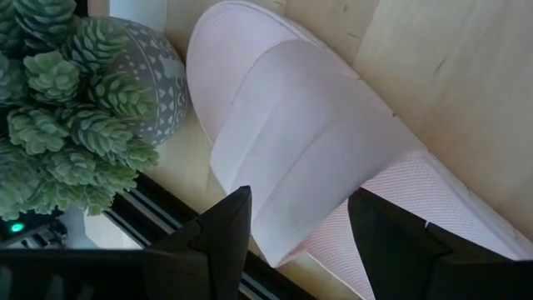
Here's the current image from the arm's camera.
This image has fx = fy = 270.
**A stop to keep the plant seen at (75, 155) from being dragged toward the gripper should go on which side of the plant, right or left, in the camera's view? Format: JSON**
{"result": "right"}

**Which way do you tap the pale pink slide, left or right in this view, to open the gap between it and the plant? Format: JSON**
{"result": "right"}

